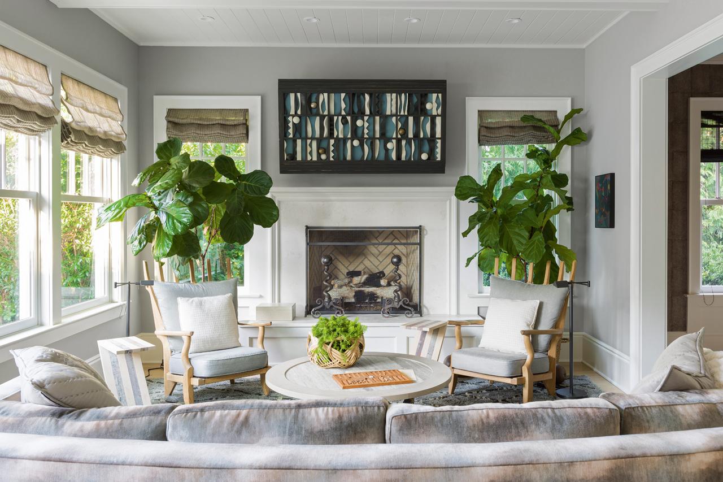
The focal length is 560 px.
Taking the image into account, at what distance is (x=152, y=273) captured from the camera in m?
5.29

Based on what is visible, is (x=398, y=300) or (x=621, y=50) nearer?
(x=621, y=50)

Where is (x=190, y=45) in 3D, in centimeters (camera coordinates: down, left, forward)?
(-179, 157, 518)

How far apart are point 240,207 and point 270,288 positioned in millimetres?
1103

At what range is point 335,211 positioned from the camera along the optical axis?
528cm

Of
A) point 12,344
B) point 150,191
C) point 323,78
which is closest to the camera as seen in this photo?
point 12,344

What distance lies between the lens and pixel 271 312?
503 centimetres

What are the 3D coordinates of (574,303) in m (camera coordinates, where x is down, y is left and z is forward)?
(0.59, -2.01, 5.32)

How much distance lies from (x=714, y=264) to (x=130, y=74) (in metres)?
5.91

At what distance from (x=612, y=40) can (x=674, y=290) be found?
8.31 ft

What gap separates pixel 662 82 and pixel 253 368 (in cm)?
363

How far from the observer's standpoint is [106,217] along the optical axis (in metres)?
4.04

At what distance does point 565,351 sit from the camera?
532 cm

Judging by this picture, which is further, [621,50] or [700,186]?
[700,186]

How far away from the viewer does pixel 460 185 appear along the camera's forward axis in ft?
15.6

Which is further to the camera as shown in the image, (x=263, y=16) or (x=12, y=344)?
(x=263, y=16)

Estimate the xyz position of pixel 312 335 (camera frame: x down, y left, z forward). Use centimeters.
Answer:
(57, 30, 343)

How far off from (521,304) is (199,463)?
126 inches

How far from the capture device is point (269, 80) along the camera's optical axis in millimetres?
5234

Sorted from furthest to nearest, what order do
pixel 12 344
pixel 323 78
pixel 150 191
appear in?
pixel 323 78
pixel 150 191
pixel 12 344

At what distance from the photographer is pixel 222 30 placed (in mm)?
4812

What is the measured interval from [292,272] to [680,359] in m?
3.77

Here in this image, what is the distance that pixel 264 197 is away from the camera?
4621 millimetres
